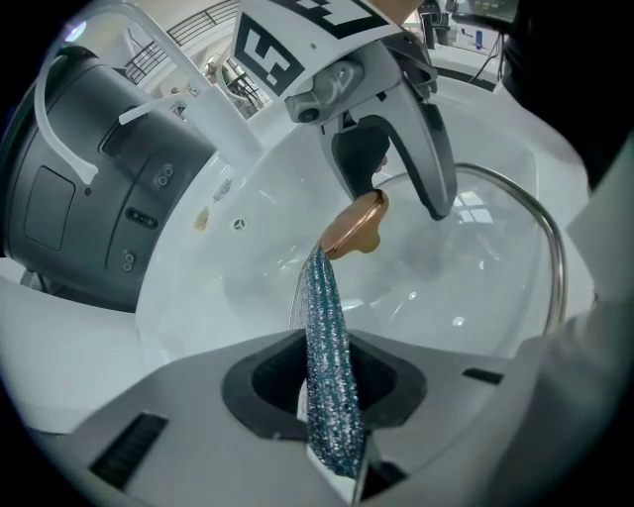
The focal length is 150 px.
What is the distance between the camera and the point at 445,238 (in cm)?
19.7

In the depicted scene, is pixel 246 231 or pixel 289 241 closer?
pixel 246 231

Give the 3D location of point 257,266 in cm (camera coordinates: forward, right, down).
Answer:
(26.5, -11.5, 2.7)

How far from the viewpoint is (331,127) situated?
11.5 centimetres

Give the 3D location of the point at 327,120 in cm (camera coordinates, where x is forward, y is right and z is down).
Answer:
(10.9, 0.8, -12.2)

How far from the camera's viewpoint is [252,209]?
0.681 ft

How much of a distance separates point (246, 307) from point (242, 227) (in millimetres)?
125

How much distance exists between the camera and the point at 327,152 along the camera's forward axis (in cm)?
14.5

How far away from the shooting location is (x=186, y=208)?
0.198 m

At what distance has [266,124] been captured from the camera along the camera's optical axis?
0.660 feet

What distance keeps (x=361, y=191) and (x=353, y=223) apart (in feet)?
0.245

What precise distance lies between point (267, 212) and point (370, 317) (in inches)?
9.29

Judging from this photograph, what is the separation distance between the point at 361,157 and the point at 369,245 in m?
0.099

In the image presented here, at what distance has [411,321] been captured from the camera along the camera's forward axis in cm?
19.3

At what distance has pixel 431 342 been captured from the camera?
0.570 ft

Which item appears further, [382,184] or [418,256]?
[382,184]

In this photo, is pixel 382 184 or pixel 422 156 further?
pixel 382 184
